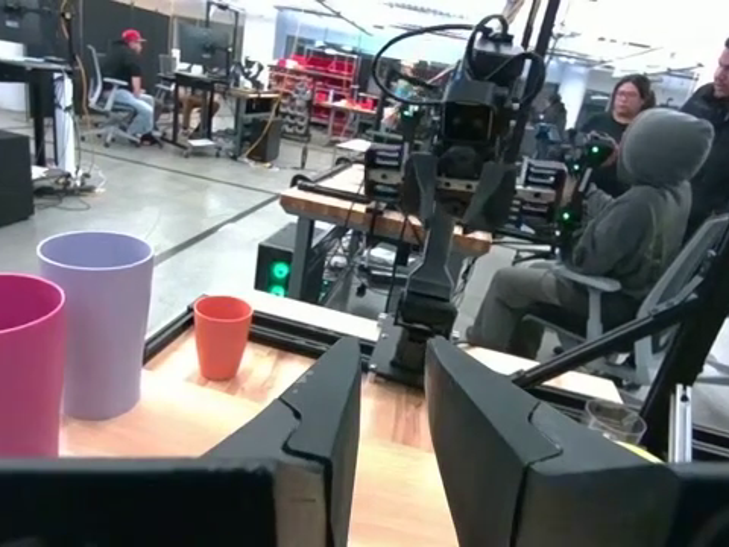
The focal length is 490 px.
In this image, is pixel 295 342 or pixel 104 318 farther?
pixel 295 342

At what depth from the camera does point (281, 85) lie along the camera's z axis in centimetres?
541.6

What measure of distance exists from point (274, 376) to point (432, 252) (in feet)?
0.965

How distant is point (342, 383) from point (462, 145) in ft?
1.424

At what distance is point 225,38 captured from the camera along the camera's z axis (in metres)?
5.233

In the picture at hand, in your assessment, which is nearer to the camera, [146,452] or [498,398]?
[498,398]

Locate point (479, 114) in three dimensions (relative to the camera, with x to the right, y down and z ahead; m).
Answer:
(0.106, -0.147, 0.459)

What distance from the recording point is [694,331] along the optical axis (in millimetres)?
667

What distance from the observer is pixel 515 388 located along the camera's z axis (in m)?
0.079

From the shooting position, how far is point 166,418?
0.390 m

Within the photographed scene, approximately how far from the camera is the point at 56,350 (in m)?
0.273

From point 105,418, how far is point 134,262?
0.408 ft

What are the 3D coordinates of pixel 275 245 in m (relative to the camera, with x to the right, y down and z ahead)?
(-0.422, -0.132, 2.325)

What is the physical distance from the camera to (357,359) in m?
0.094

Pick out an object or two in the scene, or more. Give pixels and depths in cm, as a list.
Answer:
- table (340, 186): 213.8 cm

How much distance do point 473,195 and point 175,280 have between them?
2702 millimetres

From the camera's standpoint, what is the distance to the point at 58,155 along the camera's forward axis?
3841 millimetres

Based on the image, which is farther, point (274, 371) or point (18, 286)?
point (274, 371)
